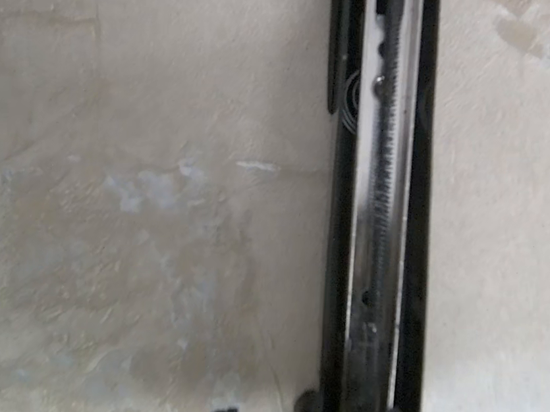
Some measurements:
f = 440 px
1. Quick one: depth of the black stapler at 389,110, in centimetres? Answer in JSON.
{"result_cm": 10.4}
2. Can you tell how far point 506,324 is from the camera, in centimetres? Answer in JSON.
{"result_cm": 12.2}
3. From the camera, how far is point 54,335, in centimetres? Answer in JSON.
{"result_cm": 13.5}
4. I'd like the distance from the camera to point 444,25. I need it in centimetres. Answer in JSON.
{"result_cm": 12.2}
5. Find which of point 149,345 and point 397,135 lies farther from the camera. Answer in JSON.
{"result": "point 149,345"}
